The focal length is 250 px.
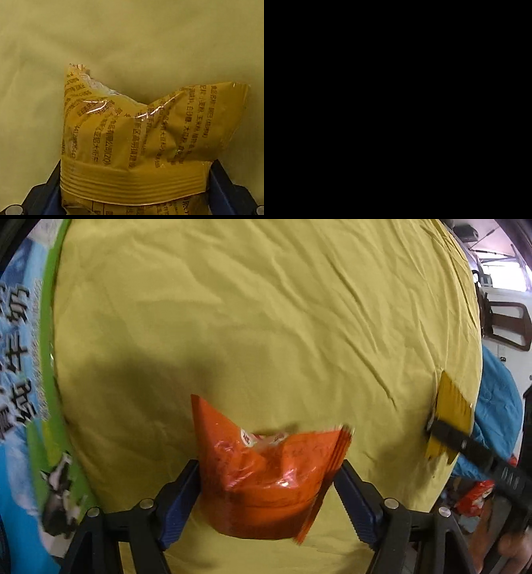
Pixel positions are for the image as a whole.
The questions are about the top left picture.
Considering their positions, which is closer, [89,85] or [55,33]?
[89,85]

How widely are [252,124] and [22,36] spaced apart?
14.6cm

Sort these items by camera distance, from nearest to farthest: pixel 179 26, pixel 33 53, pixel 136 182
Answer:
pixel 136 182
pixel 179 26
pixel 33 53

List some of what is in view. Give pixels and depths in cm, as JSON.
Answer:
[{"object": "yellow bag", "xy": [141, 148], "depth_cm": 8.9}]

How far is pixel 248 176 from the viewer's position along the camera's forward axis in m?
0.122

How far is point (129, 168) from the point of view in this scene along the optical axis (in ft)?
0.292

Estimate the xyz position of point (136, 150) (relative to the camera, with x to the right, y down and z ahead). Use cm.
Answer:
(0.2, 1.6, 8.9)

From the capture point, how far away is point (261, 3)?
0.102 meters

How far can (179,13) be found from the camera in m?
0.117

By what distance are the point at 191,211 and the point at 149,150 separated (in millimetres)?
35

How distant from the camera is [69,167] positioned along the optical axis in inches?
3.61

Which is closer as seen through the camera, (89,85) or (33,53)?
(89,85)

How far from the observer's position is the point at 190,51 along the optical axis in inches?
4.68

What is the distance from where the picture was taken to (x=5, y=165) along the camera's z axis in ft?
0.564

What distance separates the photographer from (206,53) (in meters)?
0.117

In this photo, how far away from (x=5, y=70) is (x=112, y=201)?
0.119 m

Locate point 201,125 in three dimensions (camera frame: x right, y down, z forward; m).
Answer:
(0.027, 0.007, 0.092)

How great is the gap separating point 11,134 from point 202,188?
0.444 ft
